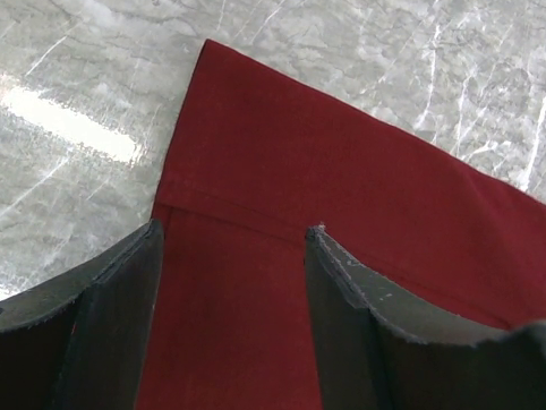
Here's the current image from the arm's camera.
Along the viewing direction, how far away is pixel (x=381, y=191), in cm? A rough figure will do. 33 centimeters
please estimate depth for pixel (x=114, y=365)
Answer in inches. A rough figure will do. 4 inches
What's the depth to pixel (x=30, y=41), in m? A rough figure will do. 0.23 meters
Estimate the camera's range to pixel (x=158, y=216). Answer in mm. 266 millimeters
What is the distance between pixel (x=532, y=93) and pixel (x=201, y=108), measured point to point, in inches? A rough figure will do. 12 inches
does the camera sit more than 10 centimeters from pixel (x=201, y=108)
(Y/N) Y
